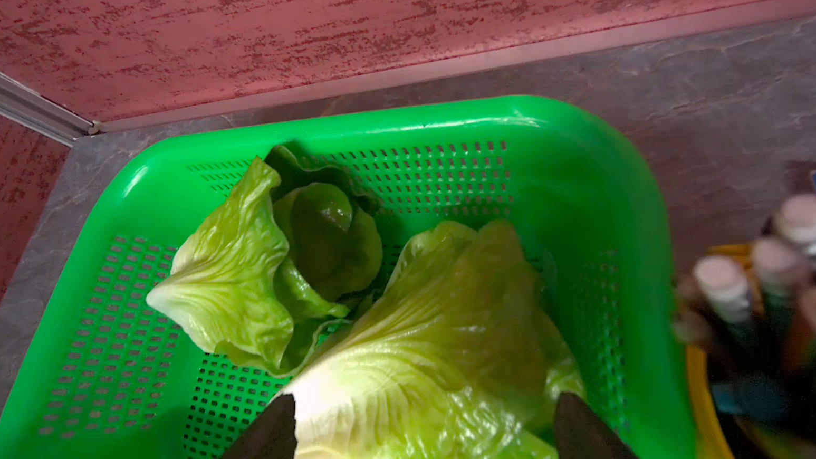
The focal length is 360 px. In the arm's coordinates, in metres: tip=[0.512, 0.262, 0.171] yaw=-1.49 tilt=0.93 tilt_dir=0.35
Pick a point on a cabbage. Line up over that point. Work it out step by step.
Cabbage: at (426, 399)
Going straight down, the gripper lands at: (466, 409)
Error right in the picture ≈ -0.018 m
Error up in the picture ≈ 0.002 m
Picture right, in the arm's axes = (cos(yaw), sin(yaw)) = (cos(-1.49), sin(-1.49)) = (0.081, -0.997)
Picture up, in the arm's axes = (-sin(yaw), cos(yaw)) = (0.997, 0.081)
Move = error right × picture right + error up × picture up = -0.018 × (0.081, -0.997) + 0.002 × (0.997, 0.081) = (0.001, 0.018) m
Target = tip + move = (0.512, 0.262) + (0.001, 0.018) = (0.513, 0.280) m
Length of the move = √(0.001² + 0.018²) = 0.018 m
Lined up already (within 0.02 m)? 0.018 < 0.02, so yes
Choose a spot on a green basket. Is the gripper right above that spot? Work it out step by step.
Green basket: at (127, 408)
Going straight down, the gripper lands at: (466, 409)
Error right in the picture ≈ -0.280 m
Error up in the picture ≈ -0.008 m
Picture right, in the arm's axes = (cos(yaw), sin(yaw)) = (cos(-1.49), sin(-1.49)) = (0.081, -0.997)
Picture up, in the arm's axes = (-sin(yaw), cos(yaw)) = (0.997, 0.081)
Move = error right × picture right + error up × picture up = -0.280 × (0.081, -0.997) + (-0.008) × (0.997, 0.081) = (-0.031, 0.279) m
Target = tip + move = (0.512, 0.262) + (-0.031, 0.279) = (0.481, 0.541) m
Length of the move = √((-0.031)² + 0.279²) = 0.281 m
Lined up (within 0.02 m)? 0.281 ≥ 0.02, so no
